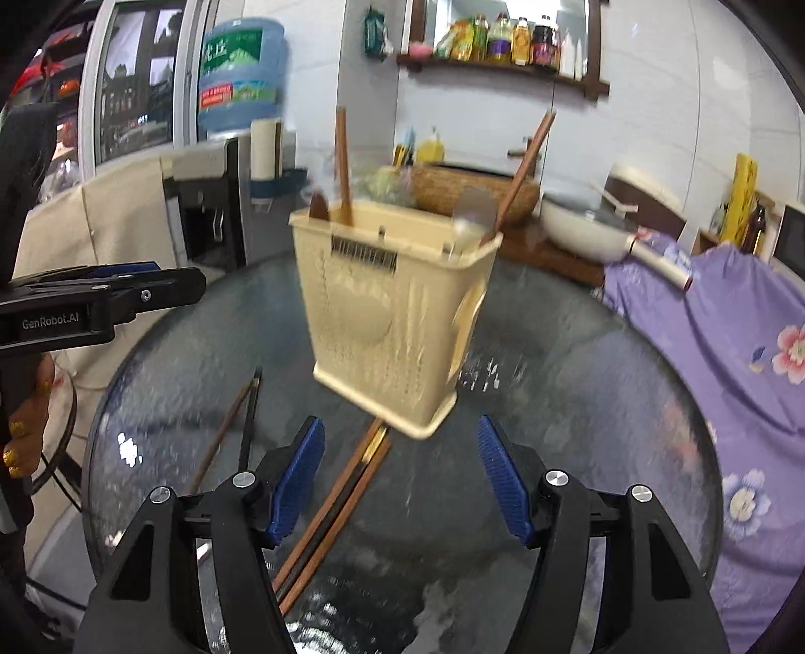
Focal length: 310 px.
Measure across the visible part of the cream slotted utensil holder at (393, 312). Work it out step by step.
Real size ≈ 17.3 cm
Edge pixels: (347, 400), (401, 208)
Size in the image = √((401 - 347)² + (400 - 208)²) = 199 px
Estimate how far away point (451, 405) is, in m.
0.270
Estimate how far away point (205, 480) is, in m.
0.190
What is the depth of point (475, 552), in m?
0.169
